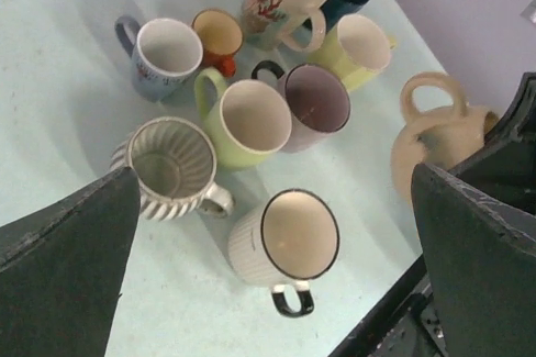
Should the TCP slide left or right to align with the grey-blue cup at (160, 44)? -> left
How much does the wrist need to advance for the fingertips to be even with the grey-blue cup at (160, 44)? Use mm. -> 304 millimeters
